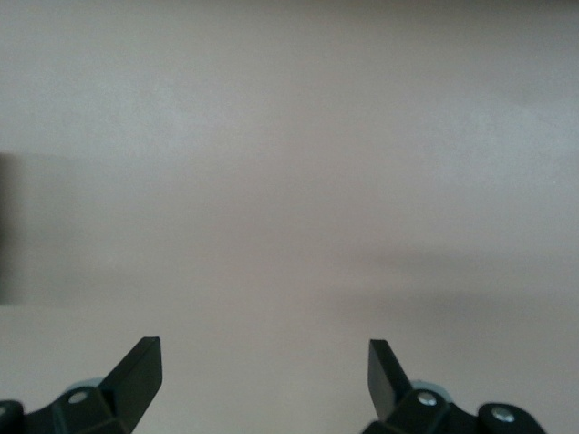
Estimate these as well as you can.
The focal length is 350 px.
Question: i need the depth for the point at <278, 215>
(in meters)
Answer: 0.561 m

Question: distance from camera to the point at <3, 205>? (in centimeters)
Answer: 57.0 cm

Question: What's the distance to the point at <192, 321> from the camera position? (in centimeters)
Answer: 58.6 cm

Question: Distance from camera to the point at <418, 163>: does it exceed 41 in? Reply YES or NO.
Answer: NO

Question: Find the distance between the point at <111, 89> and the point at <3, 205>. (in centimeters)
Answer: 26.1 cm

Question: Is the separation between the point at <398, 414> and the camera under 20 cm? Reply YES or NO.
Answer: YES

